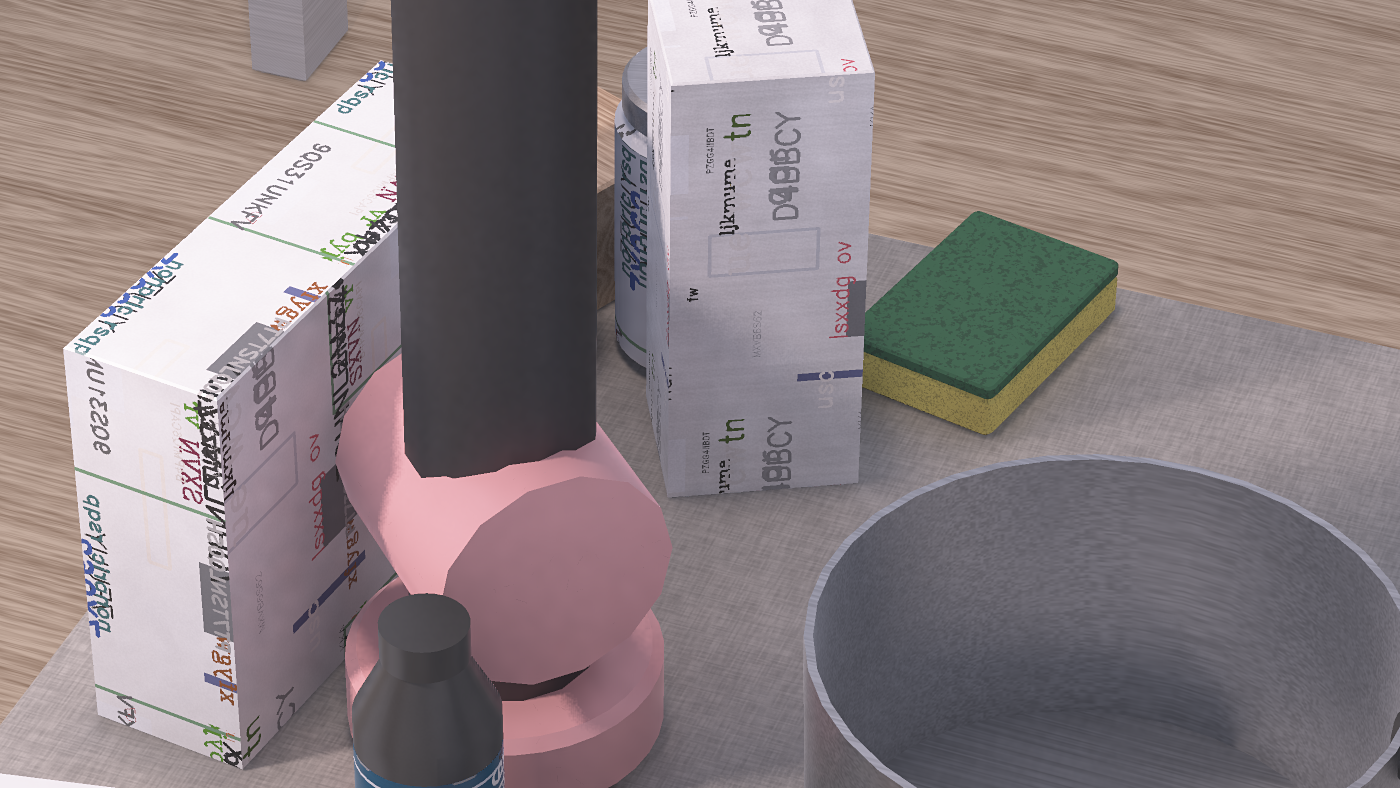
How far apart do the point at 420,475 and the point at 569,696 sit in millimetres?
102

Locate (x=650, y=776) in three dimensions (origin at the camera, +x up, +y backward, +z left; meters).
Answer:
(-0.134, -1.536, 0.017)

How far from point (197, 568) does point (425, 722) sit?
4.73 inches

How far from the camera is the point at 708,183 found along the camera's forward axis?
1.577m

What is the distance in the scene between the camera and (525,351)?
1.426m

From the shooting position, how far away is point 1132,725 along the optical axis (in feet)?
5.099

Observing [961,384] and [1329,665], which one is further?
[961,384]

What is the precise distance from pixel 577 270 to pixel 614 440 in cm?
27.6

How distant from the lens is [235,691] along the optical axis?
1514 millimetres

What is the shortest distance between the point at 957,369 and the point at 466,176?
0.355 metres

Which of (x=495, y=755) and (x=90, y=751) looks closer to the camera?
(x=495, y=755)

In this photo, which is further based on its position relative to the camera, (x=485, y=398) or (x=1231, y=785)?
(x=1231, y=785)

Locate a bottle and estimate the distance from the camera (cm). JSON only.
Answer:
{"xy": [427, 703], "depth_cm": 141.3}

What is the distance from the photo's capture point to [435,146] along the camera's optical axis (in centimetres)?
138.3

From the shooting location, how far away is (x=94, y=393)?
1465mm

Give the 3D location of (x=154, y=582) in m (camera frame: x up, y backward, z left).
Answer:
(-0.065, -1.503, 0.187)

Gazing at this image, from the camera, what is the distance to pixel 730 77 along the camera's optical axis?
155.3 cm

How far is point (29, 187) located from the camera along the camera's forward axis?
3393 mm
